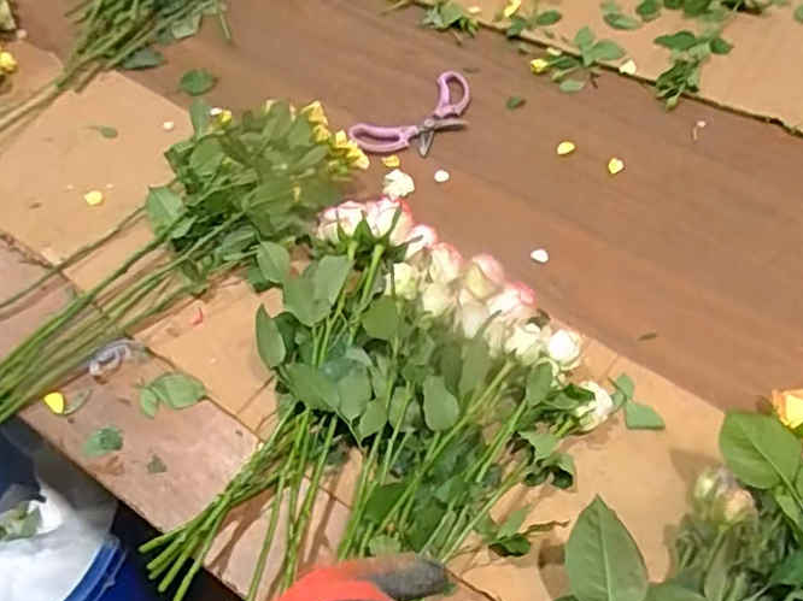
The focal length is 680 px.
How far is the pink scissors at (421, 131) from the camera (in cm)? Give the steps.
Opposite edges: (360, 149), (469, 85)
Real size across the line of sight ~ 17.2 cm
Size in the image = sqrt((469 - 360)**2 + (149 - 85)**2) = 126 px
Distance = focal length * real size / size in the image = 680 * 17.2 / 126 = 92.8 cm
